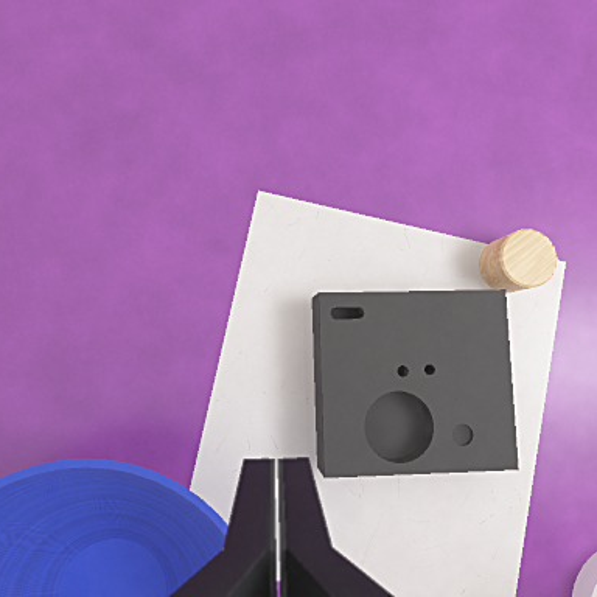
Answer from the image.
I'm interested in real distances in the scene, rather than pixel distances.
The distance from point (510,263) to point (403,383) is 11.0 centimeters.
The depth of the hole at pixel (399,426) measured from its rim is 1.5 centimeters.
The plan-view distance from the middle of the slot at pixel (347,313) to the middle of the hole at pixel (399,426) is 8.1 centimeters.
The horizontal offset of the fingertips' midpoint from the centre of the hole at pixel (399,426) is 9.3 centimeters.
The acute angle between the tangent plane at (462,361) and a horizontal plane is 0 degrees.
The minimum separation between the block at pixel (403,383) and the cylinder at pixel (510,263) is 0.7 centimeters.
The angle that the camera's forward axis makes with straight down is 9 degrees.
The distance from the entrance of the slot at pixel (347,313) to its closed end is 1.4 centimeters.
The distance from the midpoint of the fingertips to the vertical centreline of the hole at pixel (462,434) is 13.6 centimeters.
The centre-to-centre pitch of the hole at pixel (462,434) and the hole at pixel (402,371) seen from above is 5.6 centimeters.
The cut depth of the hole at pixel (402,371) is 0.9 centimeters.
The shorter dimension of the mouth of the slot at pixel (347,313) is 0.8 centimeters.
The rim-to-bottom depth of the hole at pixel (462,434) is 0.4 centimeters.
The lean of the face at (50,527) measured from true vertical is 46 degrees.
